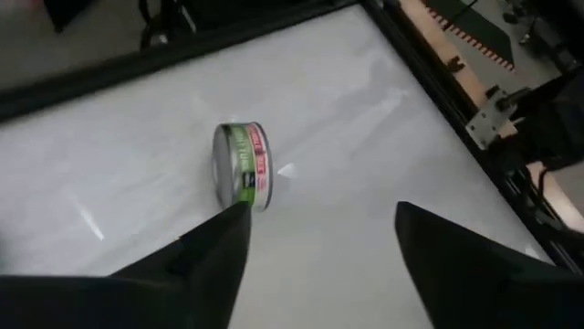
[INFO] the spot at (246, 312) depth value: 27.6 cm.
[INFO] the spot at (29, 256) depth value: 22.4 cm.
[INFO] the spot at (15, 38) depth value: 101.7 cm.
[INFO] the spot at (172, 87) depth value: 31.7 cm.
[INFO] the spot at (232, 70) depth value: 35.6 cm.
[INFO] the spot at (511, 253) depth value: 6.6 cm.
